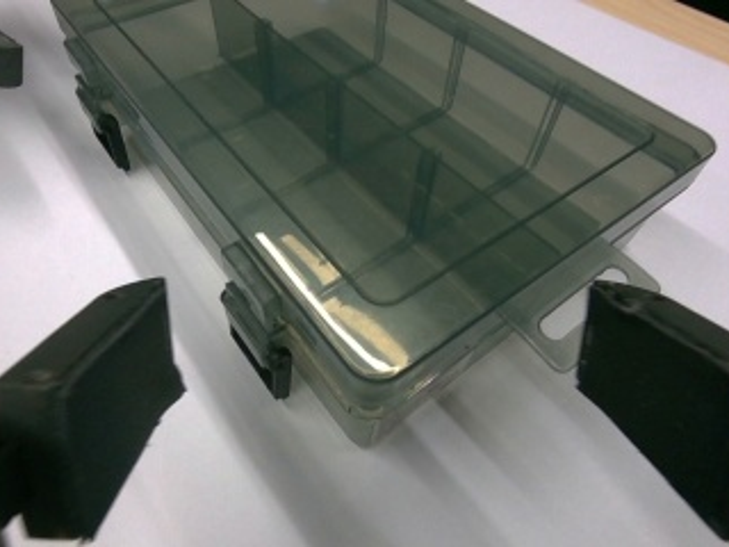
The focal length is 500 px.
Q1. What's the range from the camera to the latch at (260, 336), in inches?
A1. ~4.8 inches

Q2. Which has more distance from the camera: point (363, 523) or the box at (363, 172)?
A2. the box at (363, 172)

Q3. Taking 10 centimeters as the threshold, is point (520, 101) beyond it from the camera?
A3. yes

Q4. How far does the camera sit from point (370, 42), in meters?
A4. ~0.245 meters

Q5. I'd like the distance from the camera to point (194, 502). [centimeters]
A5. ~12.6 centimeters

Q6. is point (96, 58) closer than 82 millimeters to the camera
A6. no

